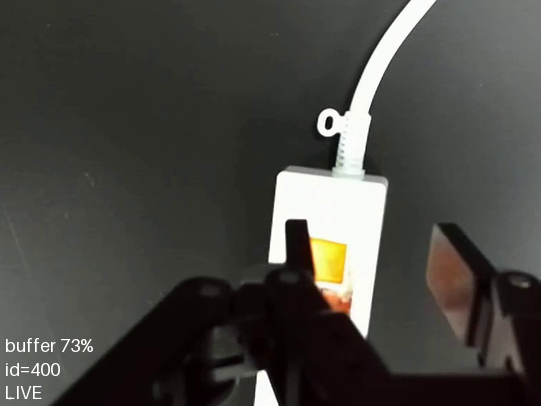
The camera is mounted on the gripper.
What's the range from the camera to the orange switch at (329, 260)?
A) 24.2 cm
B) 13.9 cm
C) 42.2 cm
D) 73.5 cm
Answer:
A) 24.2 cm
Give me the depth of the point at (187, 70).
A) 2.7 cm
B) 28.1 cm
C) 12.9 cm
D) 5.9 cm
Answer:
B) 28.1 cm
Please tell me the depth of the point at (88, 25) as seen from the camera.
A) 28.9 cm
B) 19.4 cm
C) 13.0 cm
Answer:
A) 28.9 cm
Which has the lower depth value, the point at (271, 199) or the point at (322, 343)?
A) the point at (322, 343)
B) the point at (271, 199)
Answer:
A) the point at (322, 343)
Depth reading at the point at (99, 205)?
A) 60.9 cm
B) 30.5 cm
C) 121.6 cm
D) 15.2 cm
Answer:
B) 30.5 cm
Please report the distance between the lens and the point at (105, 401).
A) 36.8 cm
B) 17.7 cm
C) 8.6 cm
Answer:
C) 8.6 cm
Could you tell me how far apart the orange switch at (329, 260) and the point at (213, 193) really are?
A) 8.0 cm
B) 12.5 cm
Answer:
A) 8.0 cm
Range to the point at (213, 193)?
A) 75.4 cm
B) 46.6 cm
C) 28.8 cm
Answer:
C) 28.8 cm
